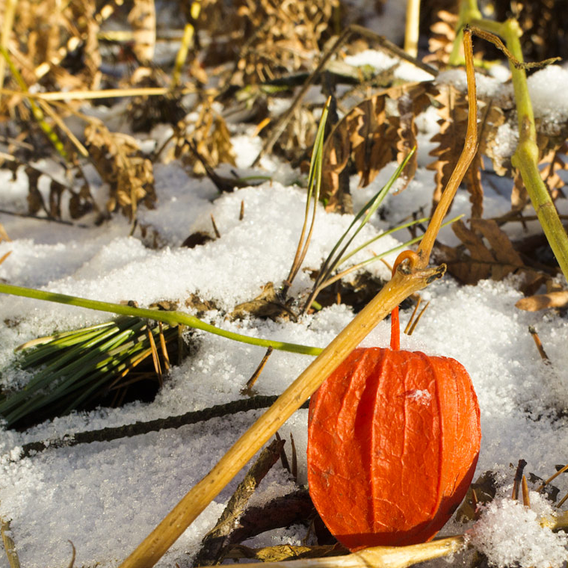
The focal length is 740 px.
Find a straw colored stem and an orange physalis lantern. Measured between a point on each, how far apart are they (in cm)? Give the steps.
Straw colored stem: pixel (460, 164), depth ≈ 19.2 cm
Orange physalis lantern: pixel (391, 445), depth ≈ 19.5 cm
Offset across the image ≈ 7.5 cm
Depth offset = 19.5 − 19.2 = 0.3 cm
Straight-line distance = √(offset across the image² + depth offset²) = √(7.5² + 0.3²) = 7.5 cm
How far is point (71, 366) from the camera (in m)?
0.262
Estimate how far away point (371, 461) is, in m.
0.194
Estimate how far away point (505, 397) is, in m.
0.254
